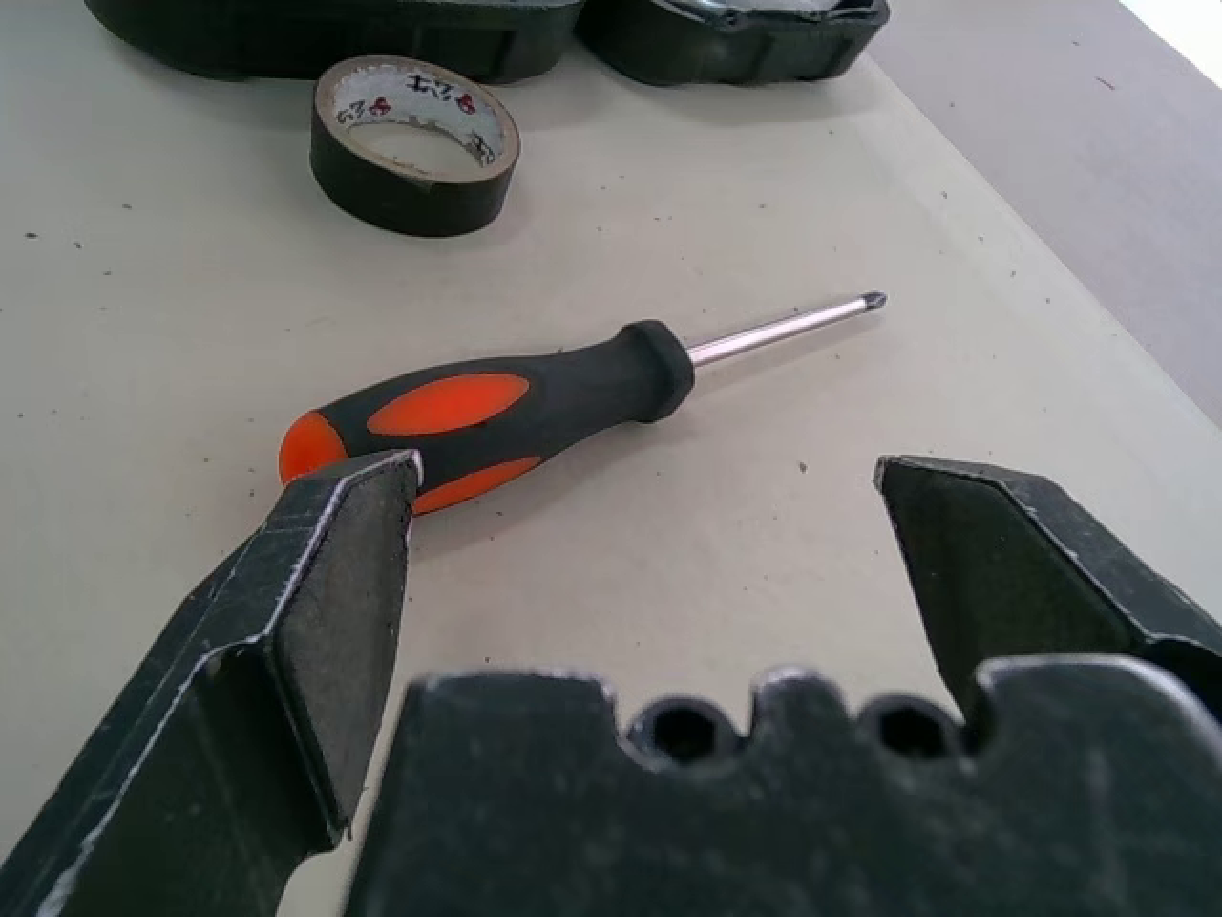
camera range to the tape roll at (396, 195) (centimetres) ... 18.3
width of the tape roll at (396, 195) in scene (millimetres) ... 49
